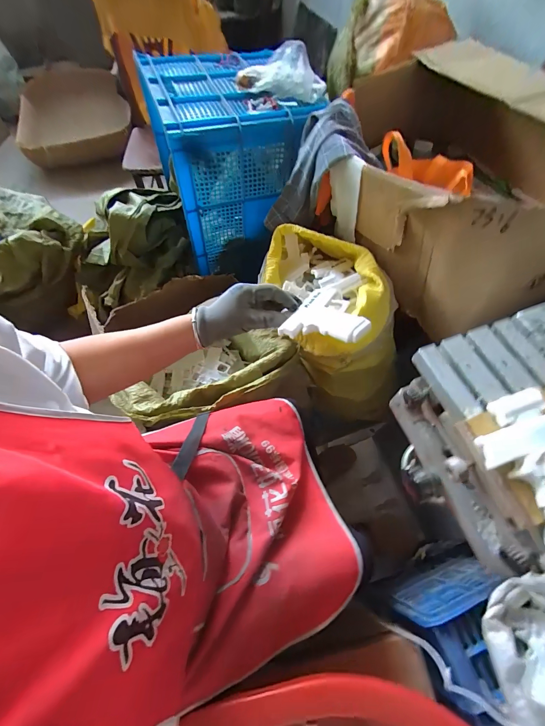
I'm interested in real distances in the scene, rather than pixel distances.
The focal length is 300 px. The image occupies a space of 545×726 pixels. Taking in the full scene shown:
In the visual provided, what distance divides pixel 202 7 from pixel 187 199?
3.052 ft

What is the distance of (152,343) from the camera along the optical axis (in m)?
0.41

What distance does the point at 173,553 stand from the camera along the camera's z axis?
0.932ft

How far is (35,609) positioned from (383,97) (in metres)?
1.17

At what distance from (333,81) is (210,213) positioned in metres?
0.51

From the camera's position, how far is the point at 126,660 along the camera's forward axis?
8.06 inches

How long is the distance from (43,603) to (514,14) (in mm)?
1564

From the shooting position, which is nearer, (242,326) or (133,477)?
(133,477)

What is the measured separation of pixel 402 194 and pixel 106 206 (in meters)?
0.83

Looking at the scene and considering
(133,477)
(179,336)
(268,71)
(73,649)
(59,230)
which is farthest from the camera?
(59,230)

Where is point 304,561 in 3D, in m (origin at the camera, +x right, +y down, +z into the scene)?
(0.052, 0.323, 0.491)

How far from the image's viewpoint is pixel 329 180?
29.15 inches

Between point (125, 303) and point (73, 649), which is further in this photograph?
point (125, 303)

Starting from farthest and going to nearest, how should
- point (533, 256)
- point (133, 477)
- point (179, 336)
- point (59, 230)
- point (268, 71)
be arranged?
point (59, 230)
point (268, 71)
point (533, 256)
point (179, 336)
point (133, 477)

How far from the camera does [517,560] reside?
0.25 meters

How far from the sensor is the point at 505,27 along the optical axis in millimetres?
890

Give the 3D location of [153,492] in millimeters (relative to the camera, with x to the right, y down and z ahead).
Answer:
(-111, 121, 283)

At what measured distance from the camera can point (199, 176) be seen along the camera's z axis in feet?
2.82

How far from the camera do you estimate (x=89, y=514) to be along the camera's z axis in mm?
202

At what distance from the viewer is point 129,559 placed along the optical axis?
0.774 feet

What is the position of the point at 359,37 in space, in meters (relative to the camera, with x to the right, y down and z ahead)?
(0.254, -0.949, 0.880)

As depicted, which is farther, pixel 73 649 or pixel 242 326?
pixel 242 326

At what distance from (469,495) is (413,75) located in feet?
3.30
